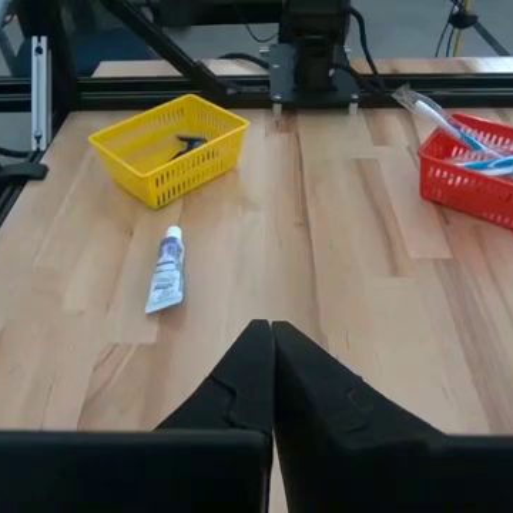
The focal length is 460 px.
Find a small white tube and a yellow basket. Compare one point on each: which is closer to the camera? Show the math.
Small white tube: at (168, 284), depth ≈ 40.7 cm
Yellow basket: at (137, 144), depth ≈ 55.8 cm
Depths: 40.7 < 55.8
Closer: small white tube
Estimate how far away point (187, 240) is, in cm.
47.3
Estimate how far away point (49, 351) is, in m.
0.381
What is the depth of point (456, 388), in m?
0.346
